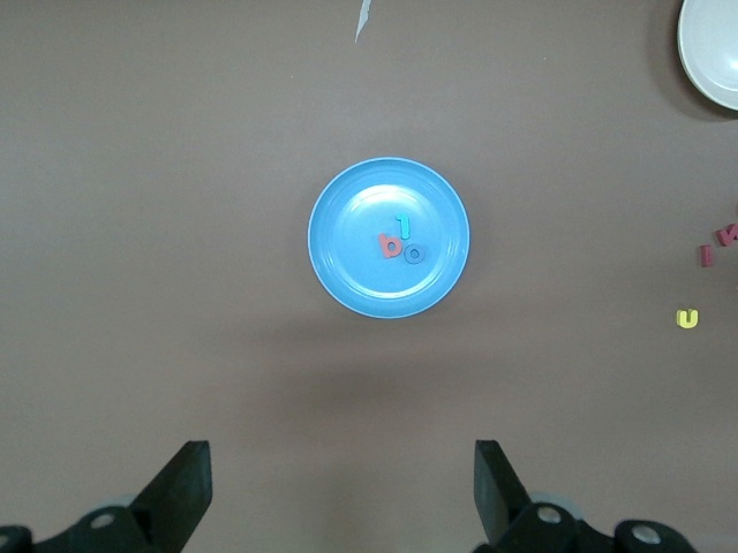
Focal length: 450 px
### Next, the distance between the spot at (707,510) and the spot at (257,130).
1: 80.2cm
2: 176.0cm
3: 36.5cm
1

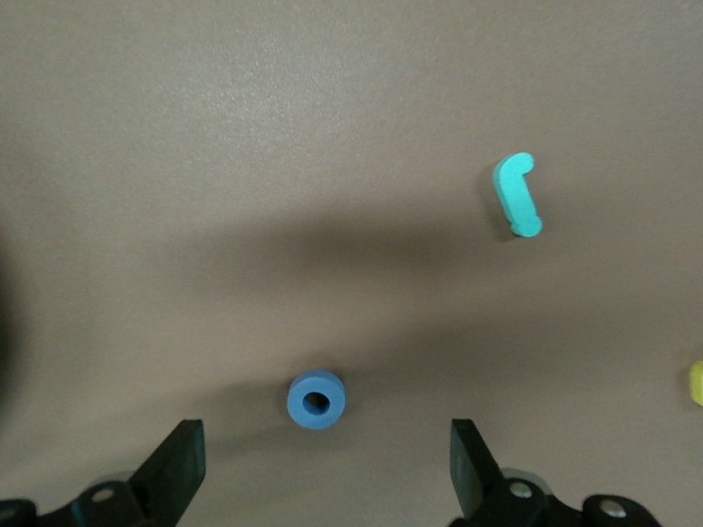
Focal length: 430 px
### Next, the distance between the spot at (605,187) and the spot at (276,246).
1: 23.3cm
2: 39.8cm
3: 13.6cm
3

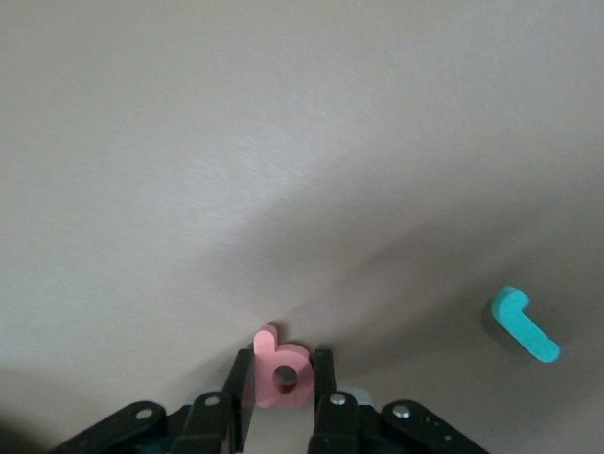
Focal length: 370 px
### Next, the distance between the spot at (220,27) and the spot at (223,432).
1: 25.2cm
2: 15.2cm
2

